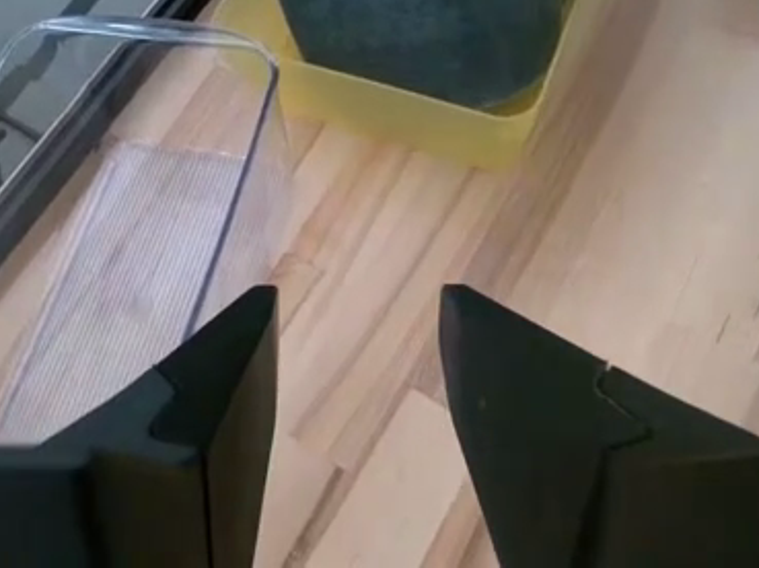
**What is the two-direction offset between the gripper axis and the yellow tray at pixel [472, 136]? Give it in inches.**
right: 3.1 inches, down: 1.2 inches

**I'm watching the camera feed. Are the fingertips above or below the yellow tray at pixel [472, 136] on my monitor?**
below

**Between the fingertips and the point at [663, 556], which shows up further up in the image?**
the fingertips

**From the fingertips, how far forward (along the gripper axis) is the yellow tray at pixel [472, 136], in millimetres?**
~243 millimetres

